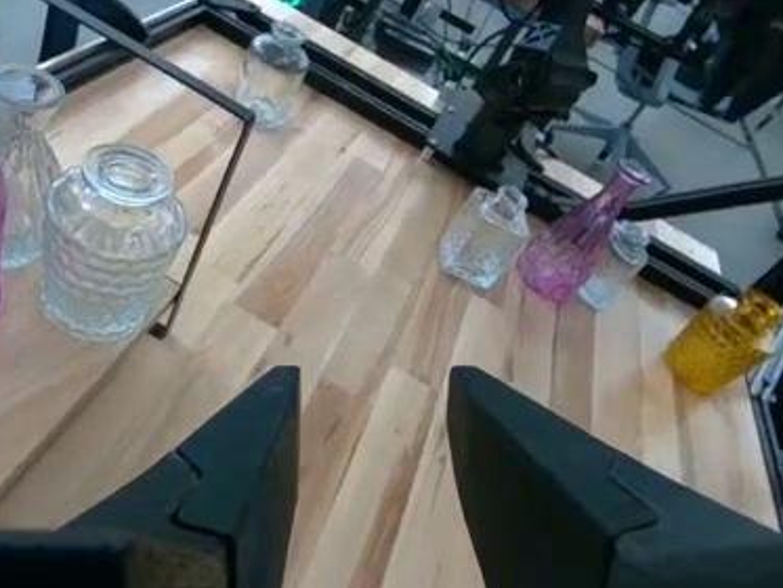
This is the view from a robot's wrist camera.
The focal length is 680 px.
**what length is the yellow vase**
113 millimetres end to end.

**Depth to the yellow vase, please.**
Approximately 647 millimetres.

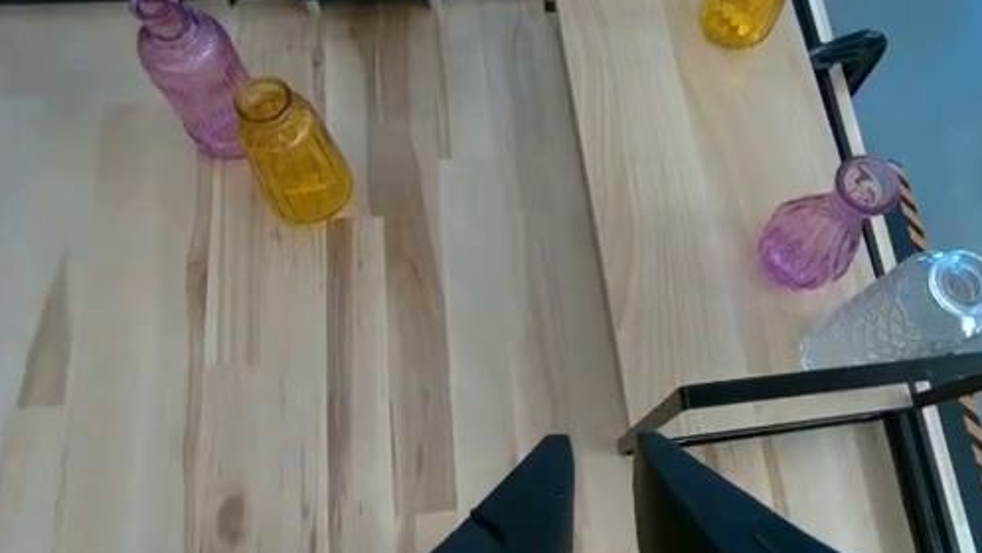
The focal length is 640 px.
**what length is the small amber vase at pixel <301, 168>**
111 millimetres end to end.

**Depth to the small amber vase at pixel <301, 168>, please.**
Approximately 442 millimetres.

